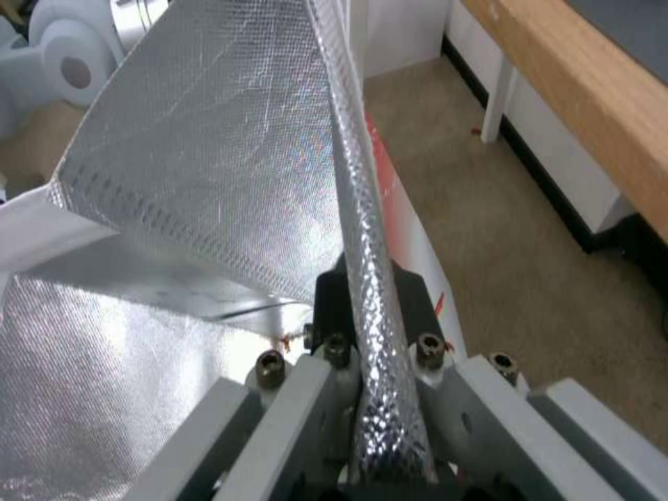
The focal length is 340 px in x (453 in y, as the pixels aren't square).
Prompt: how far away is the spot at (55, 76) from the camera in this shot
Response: Around 33.1 centimetres.

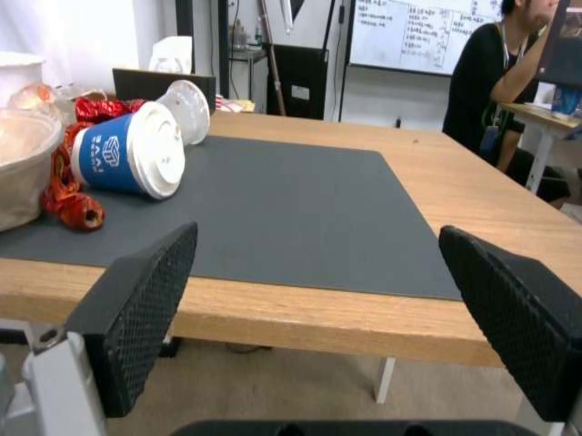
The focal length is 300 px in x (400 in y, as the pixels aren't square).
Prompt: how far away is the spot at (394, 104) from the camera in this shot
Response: Around 283.0 centimetres.

